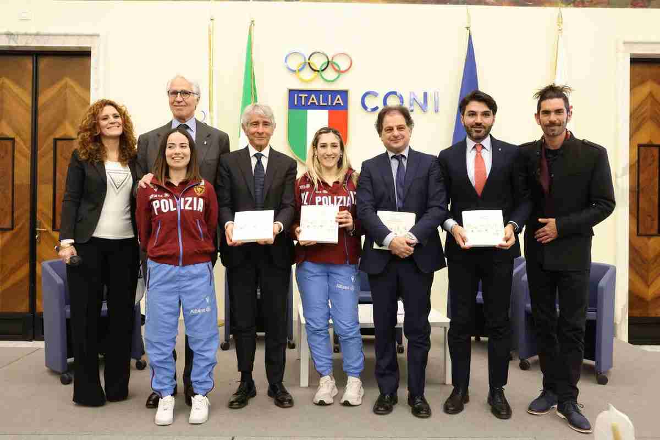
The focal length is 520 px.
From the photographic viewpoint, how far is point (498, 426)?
290 cm

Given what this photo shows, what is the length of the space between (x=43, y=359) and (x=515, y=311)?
3.95 meters

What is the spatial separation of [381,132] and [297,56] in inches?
106

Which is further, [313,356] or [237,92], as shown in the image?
[237,92]

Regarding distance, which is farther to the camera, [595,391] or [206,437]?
[595,391]

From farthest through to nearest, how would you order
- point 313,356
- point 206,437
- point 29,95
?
point 29,95 > point 313,356 > point 206,437

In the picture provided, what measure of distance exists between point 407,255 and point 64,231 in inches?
79.6

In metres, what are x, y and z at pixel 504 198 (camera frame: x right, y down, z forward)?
(1.00, -0.12, 3.01)

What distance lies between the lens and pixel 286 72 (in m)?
5.49

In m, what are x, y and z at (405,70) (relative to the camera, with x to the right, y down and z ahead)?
(0.79, -1.58, 5.54)

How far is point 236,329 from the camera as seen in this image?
3.18 metres

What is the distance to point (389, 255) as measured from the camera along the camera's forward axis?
9.98 ft

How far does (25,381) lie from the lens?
3.77 metres

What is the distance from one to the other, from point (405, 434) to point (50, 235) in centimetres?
441

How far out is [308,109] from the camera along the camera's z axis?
17.9 ft

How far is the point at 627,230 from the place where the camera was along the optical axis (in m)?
5.51

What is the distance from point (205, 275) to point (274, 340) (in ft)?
1.94

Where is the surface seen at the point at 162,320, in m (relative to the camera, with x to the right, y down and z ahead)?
(-0.95, 0.57, 2.96)

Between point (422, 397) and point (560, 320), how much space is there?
918mm

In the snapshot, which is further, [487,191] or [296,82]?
[296,82]

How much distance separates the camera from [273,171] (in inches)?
126

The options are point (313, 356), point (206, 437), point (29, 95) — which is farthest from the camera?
point (29, 95)

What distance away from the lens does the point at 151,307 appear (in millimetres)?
2988
